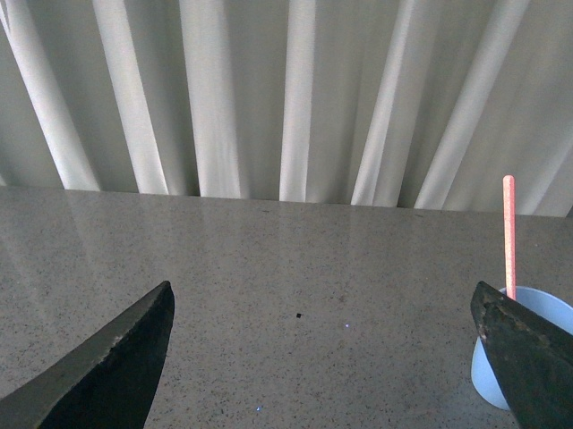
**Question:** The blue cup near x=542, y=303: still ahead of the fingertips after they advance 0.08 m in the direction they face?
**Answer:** yes

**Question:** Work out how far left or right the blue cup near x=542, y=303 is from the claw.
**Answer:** right 0.233 m

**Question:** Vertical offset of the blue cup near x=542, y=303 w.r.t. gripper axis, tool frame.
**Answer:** down 0.165 m

